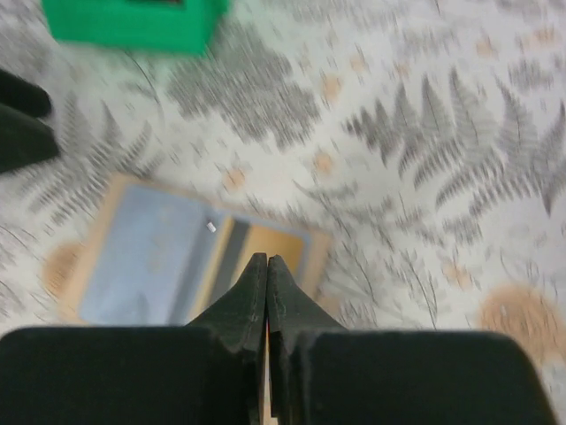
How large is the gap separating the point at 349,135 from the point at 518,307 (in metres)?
0.15

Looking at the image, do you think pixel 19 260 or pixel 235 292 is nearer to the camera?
pixel 235 292

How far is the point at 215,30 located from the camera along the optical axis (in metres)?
0.30

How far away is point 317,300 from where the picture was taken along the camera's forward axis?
241mm

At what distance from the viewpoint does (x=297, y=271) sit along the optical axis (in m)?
0.24

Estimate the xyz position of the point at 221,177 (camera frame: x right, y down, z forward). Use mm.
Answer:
(-43, -24, 268)

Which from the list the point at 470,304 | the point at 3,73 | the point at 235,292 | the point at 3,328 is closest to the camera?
the point at 235,292

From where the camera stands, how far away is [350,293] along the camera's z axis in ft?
0.79

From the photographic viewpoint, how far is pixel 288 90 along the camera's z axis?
0.28m

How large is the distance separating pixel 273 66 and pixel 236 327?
0.810 feet

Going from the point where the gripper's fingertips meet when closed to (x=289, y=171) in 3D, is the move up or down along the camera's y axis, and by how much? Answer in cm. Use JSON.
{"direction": "up", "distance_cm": 4.8}

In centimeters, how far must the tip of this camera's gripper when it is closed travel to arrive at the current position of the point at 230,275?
9.9

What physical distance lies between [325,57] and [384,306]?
181mm

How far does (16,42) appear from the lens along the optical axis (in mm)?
315

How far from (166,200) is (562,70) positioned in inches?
11.18

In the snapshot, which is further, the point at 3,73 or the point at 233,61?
the point at 233,61

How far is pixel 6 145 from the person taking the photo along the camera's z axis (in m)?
0.13

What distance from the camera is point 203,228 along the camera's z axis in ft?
0.83

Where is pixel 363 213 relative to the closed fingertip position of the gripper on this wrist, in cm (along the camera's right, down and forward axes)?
(5.8, -1.9, 10.3)

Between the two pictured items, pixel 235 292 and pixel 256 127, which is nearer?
pixel 235 292

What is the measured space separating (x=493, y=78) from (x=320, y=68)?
0.392 feet

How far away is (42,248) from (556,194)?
347 mm

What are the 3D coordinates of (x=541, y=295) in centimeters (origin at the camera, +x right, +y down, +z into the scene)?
(15.4, 4.9, 23.0)

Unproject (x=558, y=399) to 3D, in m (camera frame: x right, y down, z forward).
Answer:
(0.154, 0.105, 0.216)

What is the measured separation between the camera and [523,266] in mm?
235

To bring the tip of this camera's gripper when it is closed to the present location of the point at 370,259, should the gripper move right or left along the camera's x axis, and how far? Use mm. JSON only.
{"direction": "right", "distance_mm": 61}

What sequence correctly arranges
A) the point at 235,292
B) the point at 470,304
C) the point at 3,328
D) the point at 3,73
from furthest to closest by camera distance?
the point at 3,328
the point at 470,304
the point at 3,73
the point at 235,292
